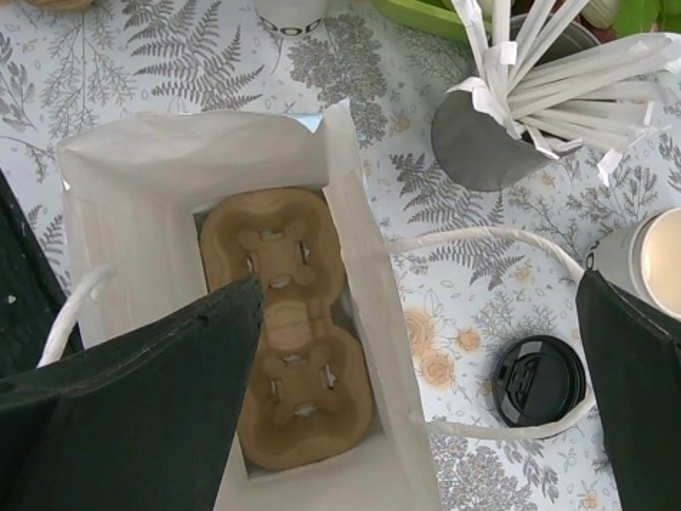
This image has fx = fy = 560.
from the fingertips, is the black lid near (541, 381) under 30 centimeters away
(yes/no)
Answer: No.
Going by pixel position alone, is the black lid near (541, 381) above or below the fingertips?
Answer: Below.
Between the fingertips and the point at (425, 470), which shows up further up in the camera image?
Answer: The fingertips.
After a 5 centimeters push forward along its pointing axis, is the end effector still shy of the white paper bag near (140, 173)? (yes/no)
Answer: Yes.
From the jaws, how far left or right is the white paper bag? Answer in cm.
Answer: Left: 13.8 centimeters.
